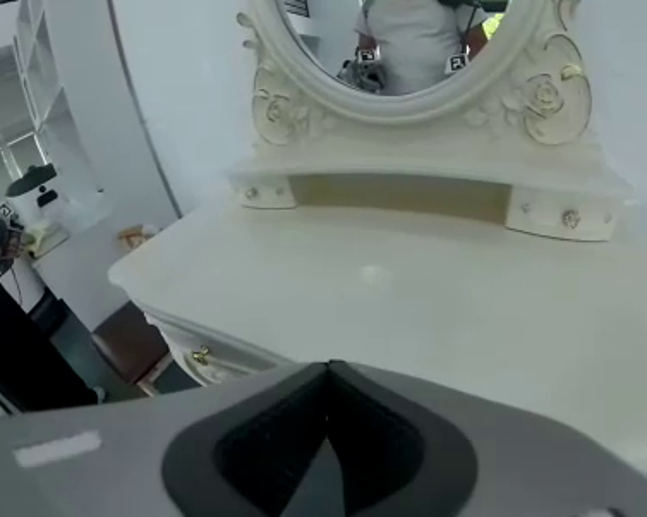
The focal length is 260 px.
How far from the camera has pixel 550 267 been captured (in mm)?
268

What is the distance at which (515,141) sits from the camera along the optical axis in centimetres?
34.8

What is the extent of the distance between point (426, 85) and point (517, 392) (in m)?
0.456

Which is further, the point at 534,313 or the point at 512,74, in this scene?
the point at 512,74

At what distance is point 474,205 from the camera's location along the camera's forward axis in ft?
1.361

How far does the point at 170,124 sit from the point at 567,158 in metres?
1.120

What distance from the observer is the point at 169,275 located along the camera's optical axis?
40.7cm

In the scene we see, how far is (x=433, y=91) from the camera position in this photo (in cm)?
35.8

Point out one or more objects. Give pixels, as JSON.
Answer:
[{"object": "drawer", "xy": [194, 359]}]

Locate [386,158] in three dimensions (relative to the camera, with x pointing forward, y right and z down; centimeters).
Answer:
(41.2, 10.7, -16.8)

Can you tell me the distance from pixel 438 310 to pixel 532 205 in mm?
218

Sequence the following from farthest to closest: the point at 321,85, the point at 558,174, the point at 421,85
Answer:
the point at 321,85, the point at 421,85, the point at 558,174

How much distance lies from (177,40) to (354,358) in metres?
0.930

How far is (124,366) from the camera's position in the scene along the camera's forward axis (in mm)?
685

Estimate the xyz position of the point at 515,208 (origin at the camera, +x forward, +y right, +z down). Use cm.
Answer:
(31.9, 28.0, -7.0)

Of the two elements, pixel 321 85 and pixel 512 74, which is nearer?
pixel 512 74

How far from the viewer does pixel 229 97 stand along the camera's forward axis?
612 mm

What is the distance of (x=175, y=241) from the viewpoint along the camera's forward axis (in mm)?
512
